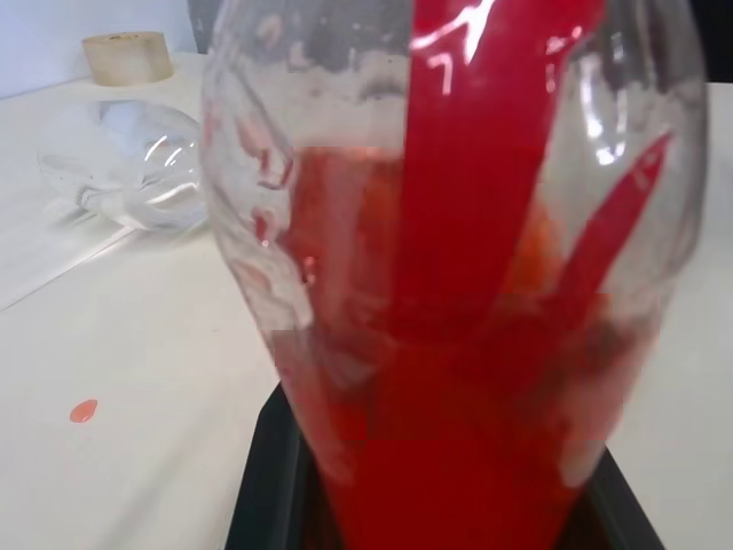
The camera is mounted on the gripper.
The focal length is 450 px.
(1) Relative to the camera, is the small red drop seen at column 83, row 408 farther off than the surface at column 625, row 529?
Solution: Yes.
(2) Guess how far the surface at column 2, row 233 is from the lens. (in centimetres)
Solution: 27.8
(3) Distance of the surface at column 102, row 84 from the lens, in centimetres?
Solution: 59.5
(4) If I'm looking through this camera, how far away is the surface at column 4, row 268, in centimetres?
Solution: 24.9
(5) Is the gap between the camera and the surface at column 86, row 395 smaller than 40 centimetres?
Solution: Yes.
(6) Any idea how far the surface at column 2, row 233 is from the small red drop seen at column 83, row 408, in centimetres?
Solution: 17.9
